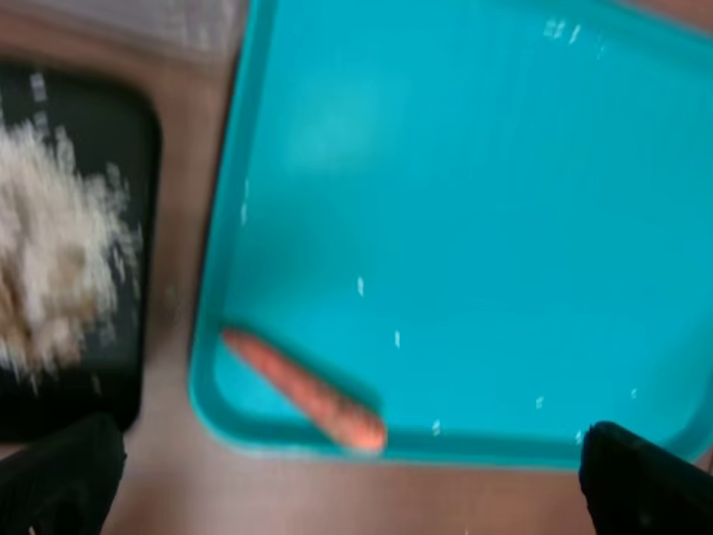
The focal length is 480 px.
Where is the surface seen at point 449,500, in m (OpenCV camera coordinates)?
(0.071, 0.177, 0.365)

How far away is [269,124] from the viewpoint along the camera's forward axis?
26.0cm

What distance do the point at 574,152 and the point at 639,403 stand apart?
212 mm

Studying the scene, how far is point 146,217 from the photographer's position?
258mm

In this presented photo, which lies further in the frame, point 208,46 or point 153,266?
point 153,266

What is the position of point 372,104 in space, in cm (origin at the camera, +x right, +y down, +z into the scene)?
(0.9, -9.1, 27.1)

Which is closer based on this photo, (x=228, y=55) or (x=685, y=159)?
(x=228, y=55)

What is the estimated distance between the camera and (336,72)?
0.262 m

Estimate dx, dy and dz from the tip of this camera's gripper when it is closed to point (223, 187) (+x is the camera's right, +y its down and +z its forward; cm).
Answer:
(-6.9, -7.6, 16.2)

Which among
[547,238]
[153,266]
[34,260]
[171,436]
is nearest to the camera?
[34,260]

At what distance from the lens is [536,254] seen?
1.051 ft

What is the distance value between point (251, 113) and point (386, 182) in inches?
3.33

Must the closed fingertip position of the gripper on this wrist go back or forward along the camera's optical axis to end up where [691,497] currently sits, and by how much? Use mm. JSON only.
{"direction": "back", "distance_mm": 29}

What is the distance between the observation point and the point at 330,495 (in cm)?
33.8

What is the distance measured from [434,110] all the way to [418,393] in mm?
182

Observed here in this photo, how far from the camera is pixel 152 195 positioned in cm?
25.6

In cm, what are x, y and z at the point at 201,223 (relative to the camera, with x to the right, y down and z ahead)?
(-8.6, -2.4, 26.8)

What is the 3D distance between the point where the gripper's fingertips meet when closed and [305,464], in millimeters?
254

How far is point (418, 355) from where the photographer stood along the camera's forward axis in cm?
32.0

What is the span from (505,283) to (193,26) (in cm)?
23.7

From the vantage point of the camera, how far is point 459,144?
288 mm

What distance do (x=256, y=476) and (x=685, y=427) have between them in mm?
348

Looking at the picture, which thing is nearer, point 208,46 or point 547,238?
point 208,46

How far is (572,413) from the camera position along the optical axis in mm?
366

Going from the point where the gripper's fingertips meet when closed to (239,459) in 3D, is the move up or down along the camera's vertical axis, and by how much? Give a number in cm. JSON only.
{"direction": "down", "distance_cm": 9.2}

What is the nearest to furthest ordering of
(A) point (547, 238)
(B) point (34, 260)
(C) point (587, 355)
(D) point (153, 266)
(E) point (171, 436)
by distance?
(B) point (34, 260), (D) point (153, 266), (E) point (171, 436), (A) point (547, 238), (C) point (587, 355)

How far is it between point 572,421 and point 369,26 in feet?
1.028
